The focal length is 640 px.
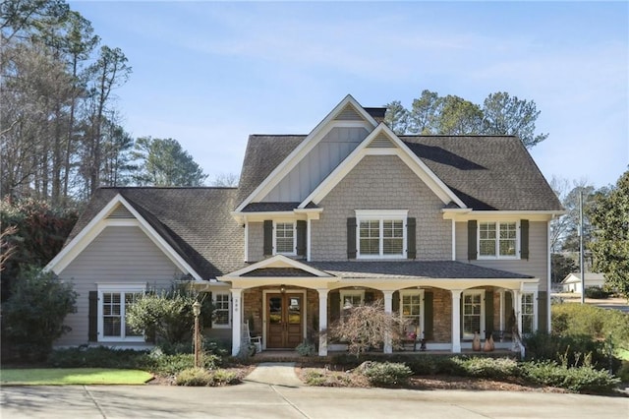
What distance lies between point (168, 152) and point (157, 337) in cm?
4331

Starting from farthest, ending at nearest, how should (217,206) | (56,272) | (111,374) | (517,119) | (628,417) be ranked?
(517,119), (217,206), (56,272), (111,374), (628,417)

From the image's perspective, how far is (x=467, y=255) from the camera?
2392 centimetres

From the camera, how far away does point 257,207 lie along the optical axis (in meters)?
23.6

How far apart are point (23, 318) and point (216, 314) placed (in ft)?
21.1

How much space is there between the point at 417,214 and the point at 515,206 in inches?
151

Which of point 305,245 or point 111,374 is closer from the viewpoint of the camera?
point 111,374

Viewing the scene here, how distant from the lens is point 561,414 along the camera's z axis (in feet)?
49.0

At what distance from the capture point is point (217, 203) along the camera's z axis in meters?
27.0

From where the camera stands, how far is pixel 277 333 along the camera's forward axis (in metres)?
23.8

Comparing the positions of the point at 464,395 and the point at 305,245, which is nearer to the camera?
the point at 464,395

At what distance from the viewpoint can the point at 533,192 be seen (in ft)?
80.9

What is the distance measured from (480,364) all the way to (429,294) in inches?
166

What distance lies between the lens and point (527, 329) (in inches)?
946

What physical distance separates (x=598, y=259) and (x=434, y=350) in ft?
45.7

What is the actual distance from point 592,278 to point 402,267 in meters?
56.0

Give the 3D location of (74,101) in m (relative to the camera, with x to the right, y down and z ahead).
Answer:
(-15.57, -6.97, 41.47)

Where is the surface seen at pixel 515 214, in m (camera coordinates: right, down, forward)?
(7.50, 0.20, 23.88)

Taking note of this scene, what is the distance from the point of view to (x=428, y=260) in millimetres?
23328

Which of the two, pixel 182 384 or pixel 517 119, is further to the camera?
pixel 517 119

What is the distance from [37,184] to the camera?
3944cm

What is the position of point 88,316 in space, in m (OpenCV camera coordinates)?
(-7.97, 3.77, 22.61)

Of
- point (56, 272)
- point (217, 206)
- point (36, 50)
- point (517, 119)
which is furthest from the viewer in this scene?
point (517, 119)
